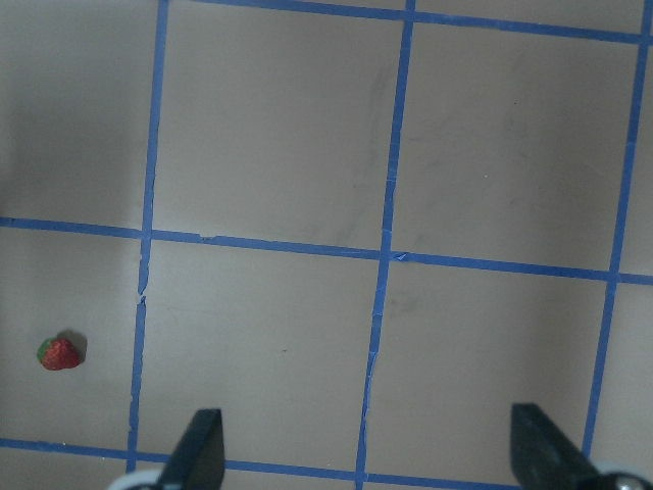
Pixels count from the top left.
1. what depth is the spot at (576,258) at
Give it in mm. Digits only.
486
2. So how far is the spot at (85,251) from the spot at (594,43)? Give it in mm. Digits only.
554
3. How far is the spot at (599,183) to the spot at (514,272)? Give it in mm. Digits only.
123
